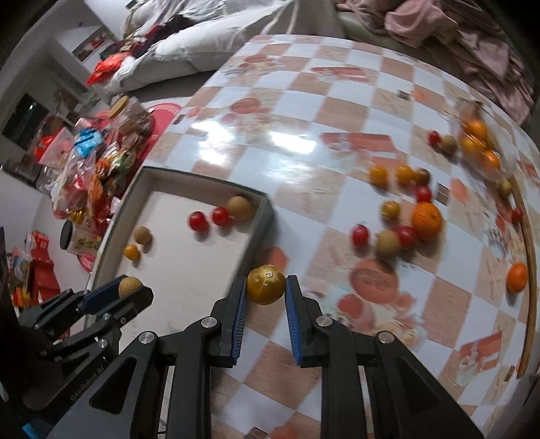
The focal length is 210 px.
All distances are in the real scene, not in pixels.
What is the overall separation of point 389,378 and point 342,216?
0.174 metres

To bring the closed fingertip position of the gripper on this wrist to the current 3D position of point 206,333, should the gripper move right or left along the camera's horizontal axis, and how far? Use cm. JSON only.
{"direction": "left", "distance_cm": 2.2}

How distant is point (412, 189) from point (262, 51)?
16.46 inches

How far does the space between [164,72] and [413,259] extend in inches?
75.13

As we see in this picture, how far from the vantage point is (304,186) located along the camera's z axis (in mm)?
220

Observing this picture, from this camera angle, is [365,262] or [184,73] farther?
[184,73]

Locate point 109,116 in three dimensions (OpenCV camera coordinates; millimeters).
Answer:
(-571, -418, 513)

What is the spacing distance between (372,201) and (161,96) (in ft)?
6.311

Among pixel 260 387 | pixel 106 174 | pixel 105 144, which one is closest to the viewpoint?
pixel 260 387

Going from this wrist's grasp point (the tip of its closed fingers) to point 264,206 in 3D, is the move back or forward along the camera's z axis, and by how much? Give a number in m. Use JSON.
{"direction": "forward", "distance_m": 0.060}

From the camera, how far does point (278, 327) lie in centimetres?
18.7

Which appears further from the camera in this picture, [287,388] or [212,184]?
[212,184]

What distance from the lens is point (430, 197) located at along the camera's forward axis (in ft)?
0.533

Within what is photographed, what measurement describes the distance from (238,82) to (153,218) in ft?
0.931

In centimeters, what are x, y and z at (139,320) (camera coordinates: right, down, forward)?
(-16.4, 11.8, 21.8)

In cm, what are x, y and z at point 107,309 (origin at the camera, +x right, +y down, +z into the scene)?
(-11.4, 5.7, 11.0)

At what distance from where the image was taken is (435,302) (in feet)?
0.484

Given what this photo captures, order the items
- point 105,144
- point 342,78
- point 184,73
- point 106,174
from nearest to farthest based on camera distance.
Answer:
point 342,78, point 106,174, point 105,144, point 184,73

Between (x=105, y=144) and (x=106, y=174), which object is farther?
(x=105, y=144)

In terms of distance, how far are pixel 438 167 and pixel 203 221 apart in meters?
0.292

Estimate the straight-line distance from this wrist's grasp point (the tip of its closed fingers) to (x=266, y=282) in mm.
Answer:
22

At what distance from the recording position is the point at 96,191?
0.481 metres

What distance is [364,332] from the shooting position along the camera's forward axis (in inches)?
6.41

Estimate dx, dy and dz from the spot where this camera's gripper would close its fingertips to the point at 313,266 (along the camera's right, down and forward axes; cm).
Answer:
(4.5, -0.1, 6.5)

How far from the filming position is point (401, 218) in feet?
0.597

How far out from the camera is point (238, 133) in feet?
0.883

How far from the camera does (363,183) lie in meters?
0.203
